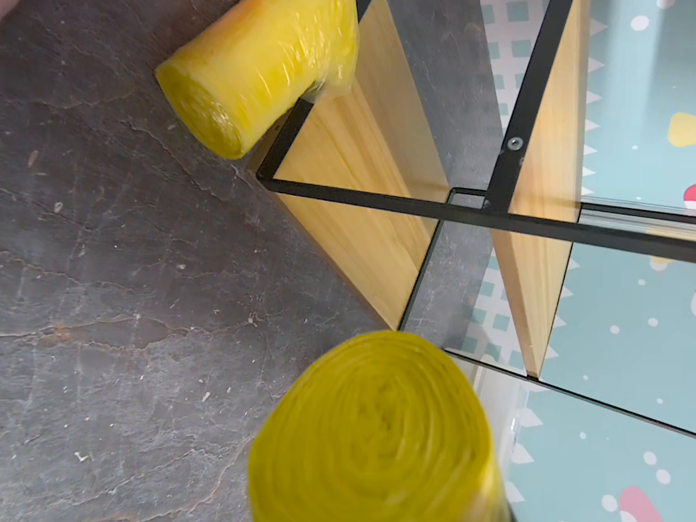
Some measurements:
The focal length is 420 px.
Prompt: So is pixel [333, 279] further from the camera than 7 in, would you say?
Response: Yes

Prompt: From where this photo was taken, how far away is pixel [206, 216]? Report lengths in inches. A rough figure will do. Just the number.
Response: 11

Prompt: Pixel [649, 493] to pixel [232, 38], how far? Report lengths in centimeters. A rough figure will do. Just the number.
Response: 80

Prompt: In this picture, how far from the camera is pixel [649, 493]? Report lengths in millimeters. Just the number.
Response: 622

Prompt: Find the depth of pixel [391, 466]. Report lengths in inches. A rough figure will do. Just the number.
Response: 3

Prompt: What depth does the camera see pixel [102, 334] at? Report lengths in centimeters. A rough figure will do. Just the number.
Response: 23

